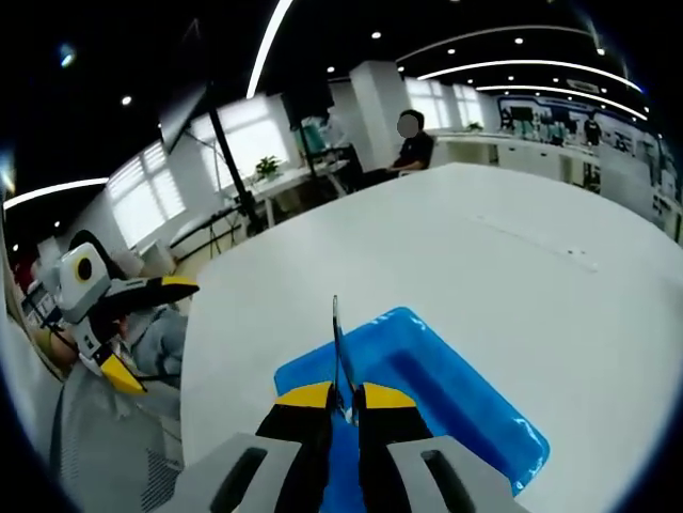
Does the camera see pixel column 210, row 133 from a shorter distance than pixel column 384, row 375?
no
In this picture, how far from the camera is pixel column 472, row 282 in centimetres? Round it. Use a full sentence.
Measured from the camera, pixel column 472, row 282 is 26 centimeters away.
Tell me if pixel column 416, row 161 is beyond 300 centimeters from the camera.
no
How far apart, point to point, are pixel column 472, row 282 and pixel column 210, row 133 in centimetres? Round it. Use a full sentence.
The Euclidean distance from pixel column 472, row 282 to pixel column 210, row 133 measures 424 centimeters.
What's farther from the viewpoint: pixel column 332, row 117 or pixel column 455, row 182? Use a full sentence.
Of pixel column 332, row 117 and pixel column 455, row 182, the more remote from the camera is pixel column 332, row 117.
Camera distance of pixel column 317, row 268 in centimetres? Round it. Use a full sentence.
The z-distance from the camera to pixel column 317, row 268 is 39 centimeters.
